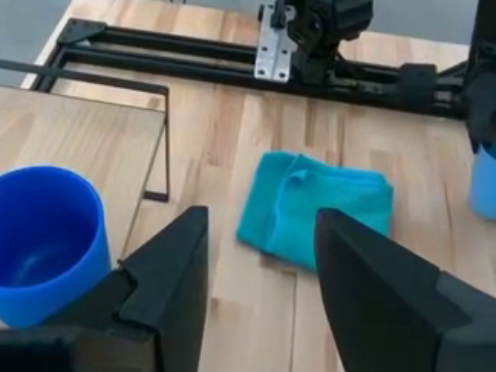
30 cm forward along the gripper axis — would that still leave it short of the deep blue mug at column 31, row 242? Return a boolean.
False

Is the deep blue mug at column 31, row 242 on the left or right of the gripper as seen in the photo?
left

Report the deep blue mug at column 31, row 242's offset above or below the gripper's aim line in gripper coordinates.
Down by 13.1 cm

